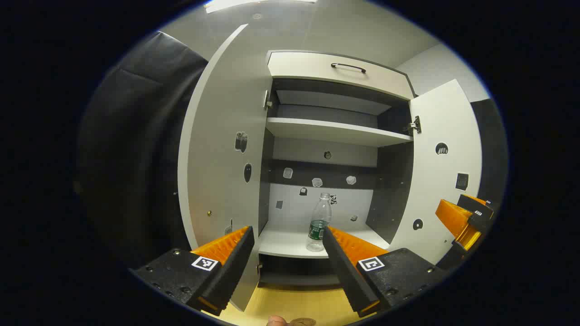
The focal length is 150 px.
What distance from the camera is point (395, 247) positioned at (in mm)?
307

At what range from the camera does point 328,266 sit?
0.46m

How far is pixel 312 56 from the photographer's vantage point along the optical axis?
0.35 meters

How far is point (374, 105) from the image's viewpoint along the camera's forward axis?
1.573 ft

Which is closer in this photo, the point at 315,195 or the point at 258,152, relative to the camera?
the point at 258,152

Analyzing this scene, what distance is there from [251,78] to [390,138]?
44.3 centimetres

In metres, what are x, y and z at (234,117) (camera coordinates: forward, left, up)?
(0.187, 0.080, 0.079)

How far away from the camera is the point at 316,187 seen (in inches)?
24.70

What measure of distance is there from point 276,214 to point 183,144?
1.953ft

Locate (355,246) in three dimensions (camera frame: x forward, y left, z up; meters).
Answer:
(0.098, -0.058, -0.080)

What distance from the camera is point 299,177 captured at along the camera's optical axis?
63.1 cm

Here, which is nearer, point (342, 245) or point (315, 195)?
point (342, 245)

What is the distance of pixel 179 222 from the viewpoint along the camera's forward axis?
0.52m

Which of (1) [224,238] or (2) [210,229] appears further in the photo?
(2) [210,229]

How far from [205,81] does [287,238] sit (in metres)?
0.53

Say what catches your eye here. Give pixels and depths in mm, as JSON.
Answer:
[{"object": "empty shelf", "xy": [335, 131], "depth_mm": 426}, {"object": "dark handle", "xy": [347, 67], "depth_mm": 351}]

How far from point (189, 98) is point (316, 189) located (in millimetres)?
807

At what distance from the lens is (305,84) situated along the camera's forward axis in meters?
0.41
